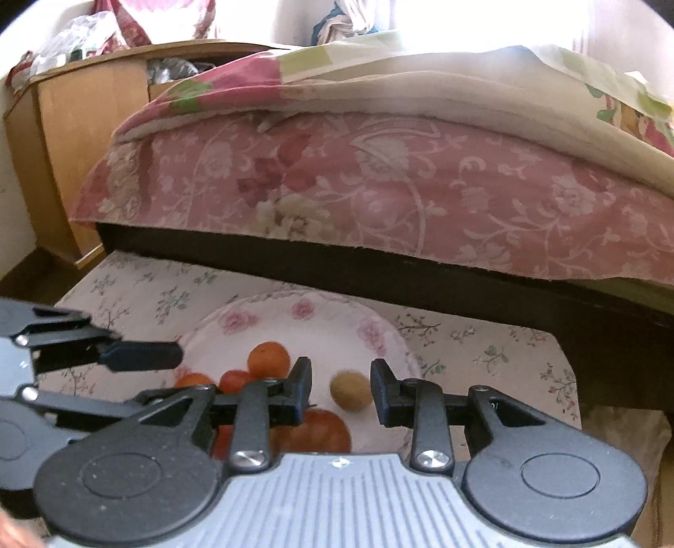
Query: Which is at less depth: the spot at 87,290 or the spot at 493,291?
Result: The spot at 493,291
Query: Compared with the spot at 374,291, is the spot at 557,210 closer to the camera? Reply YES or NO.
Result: YES
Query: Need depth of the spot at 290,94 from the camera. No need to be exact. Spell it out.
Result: Nine inches
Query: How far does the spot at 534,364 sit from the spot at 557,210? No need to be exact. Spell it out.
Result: Five inches
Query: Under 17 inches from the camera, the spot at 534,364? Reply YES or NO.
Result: YES
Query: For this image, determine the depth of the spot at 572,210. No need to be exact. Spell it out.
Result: Eight inches
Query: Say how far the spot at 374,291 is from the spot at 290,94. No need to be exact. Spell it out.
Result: Eight inches
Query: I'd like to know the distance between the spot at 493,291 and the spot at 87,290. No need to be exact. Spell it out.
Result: Nineteen inches
